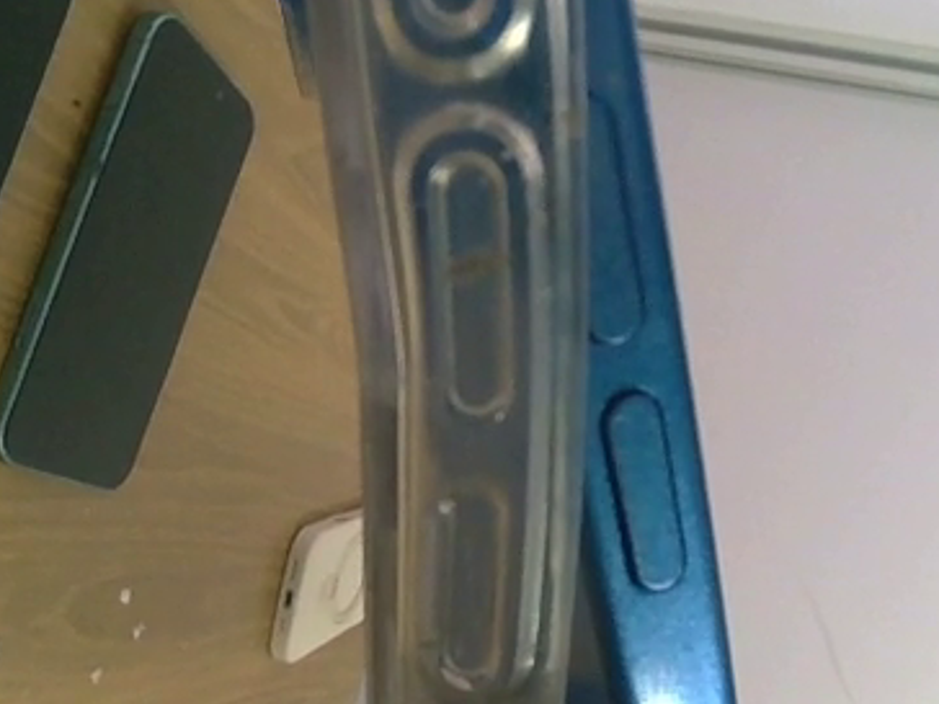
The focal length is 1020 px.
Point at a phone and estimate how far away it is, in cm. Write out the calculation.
Pixel: (112, 300)
Edge pixels: (46, 474), (205, 51)
Apparent size = sqrt((205 - 46)^2 + (474 - 51)^2) = 452 px
True size ≈ 14.6 cm
Depth = focal length * true size / apparent size = 1020 * 14.6 / 452 = 32.9 cm
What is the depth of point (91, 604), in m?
0.369
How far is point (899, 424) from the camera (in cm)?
71.1
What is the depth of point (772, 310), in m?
0.739
